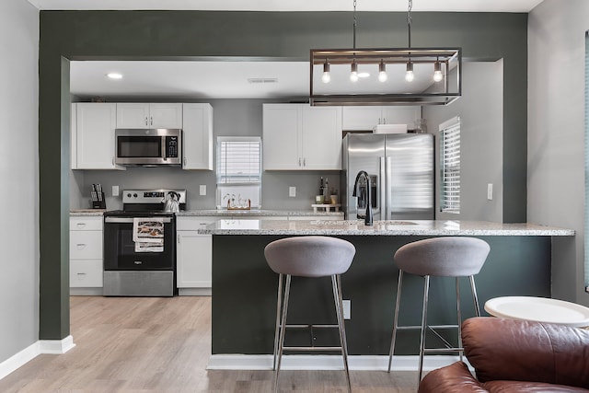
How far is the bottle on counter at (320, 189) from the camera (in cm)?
537.5
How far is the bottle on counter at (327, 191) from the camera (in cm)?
538.3
